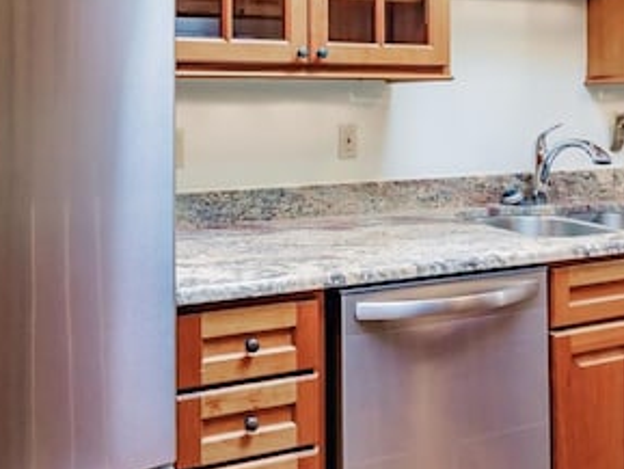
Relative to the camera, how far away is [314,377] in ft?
4.74

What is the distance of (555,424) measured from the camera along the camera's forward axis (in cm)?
179

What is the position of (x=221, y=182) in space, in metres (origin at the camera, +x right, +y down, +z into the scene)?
(-0.29, -0.16, 2.01)

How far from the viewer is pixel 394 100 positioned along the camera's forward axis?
229cm

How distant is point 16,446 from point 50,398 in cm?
9

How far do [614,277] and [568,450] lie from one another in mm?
451

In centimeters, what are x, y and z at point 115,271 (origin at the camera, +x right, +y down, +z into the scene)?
(-33, 6, 108)

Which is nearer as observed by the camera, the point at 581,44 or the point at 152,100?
the point at 152,100

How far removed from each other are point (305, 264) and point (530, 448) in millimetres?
736

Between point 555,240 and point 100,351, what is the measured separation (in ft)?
3.93

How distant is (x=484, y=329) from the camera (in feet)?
5.38

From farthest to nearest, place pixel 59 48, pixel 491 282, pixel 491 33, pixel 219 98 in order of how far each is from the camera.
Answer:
pixel 491 33 > pixel 219 98 > pixel 491 282 > pixel 59 48

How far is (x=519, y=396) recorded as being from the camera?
67.2 inches

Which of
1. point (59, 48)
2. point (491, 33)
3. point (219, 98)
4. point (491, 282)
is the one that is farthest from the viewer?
point (491, 33)

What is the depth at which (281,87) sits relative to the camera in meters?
2.08

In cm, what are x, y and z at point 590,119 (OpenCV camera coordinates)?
(108, -47, 277)

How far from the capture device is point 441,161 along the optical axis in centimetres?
241

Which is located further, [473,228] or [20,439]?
[473,228]

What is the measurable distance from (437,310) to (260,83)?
0.93 m

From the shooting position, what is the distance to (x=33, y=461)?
104cm

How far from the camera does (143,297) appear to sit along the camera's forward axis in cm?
112

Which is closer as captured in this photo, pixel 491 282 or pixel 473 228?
pixel 491 282

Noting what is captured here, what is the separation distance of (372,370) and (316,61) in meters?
0.84
